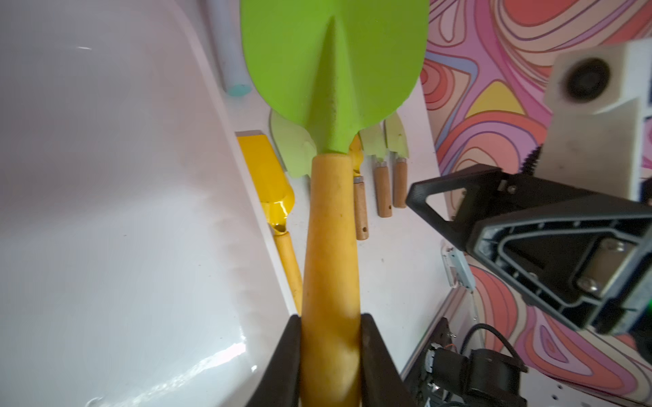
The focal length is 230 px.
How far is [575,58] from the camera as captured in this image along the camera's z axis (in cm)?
14.2

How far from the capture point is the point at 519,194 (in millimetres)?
170

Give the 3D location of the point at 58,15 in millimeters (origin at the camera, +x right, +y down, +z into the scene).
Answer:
(-168, -109, 143)

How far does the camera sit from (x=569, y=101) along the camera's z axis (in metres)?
0.147

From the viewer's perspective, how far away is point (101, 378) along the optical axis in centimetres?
15.3

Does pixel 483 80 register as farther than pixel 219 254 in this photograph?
Yes

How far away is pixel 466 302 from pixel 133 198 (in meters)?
0.722

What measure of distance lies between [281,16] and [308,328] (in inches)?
4.29

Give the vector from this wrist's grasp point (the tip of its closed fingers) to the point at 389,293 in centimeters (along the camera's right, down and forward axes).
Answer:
(10.6, 9.9, 29.2)

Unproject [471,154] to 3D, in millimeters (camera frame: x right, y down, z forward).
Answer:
(365, -108, 576)

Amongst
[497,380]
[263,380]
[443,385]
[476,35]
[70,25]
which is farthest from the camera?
[476,35]

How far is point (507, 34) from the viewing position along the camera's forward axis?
478mm

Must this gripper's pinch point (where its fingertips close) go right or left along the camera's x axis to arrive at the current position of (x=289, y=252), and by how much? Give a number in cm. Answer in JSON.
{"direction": "left", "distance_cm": 3.8}

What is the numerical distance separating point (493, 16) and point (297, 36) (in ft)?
2.049

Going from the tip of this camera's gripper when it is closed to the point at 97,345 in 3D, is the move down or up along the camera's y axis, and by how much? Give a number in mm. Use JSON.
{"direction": "down", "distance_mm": 42}

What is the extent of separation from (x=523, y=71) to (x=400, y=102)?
1.889 ft

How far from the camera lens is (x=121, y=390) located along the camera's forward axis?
15.9cm

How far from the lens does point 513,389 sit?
33.5cm

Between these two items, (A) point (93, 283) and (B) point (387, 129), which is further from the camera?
(B) point (387, 129)

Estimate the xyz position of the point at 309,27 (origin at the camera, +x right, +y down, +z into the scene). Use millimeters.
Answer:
(-7, -64, 90)

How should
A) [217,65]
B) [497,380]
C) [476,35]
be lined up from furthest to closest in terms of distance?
1. [476,35]
2. [497,380]
3. [217,65]

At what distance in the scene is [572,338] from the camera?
514 mm

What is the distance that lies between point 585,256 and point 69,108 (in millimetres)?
325

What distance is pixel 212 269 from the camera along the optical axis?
0.203 m

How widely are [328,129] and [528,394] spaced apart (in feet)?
1.562

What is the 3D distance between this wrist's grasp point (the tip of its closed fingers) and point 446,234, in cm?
12.7

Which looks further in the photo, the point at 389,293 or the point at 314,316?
the point at 389,293
